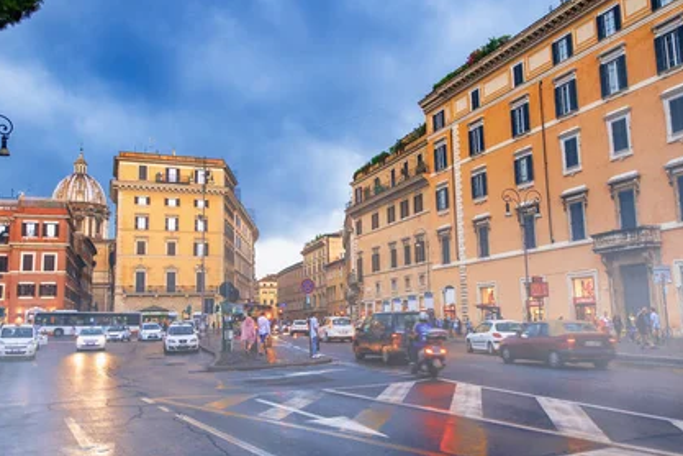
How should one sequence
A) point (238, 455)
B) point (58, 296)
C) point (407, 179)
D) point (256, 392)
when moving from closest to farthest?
1. point (238, 455)
2. point (256, 392)
3. point (407, 179)
4. point (58, 296)

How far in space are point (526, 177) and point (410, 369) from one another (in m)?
24.0

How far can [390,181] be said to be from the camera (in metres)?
57.9

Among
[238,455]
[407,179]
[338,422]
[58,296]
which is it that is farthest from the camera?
[58,296]

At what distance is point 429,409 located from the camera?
10.3 metres

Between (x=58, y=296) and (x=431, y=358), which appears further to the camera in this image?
(x=58, y=296)

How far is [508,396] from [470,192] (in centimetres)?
3326

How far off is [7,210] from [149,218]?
1689 centimetres

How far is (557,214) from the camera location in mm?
35706

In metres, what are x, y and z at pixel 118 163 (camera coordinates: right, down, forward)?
(-29.78, -8.64, 78.78)

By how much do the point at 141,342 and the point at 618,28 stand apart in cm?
4103

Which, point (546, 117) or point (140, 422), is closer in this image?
point (140, 422)

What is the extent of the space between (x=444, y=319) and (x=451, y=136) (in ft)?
46.4

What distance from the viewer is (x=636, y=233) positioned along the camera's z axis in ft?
97.3

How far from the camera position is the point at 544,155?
36.9 metres

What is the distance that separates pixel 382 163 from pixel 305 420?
51702mm

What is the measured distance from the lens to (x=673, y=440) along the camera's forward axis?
743 centimetres

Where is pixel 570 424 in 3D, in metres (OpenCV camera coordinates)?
(3.31, 2.83, 8.65)

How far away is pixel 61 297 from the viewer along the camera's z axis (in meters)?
71.9

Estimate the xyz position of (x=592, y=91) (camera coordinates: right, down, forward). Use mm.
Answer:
(14089, -7688, 33909)

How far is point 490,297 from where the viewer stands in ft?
135

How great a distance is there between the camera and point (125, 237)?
7715 cm

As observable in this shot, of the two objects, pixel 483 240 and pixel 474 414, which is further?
pixel 483 240
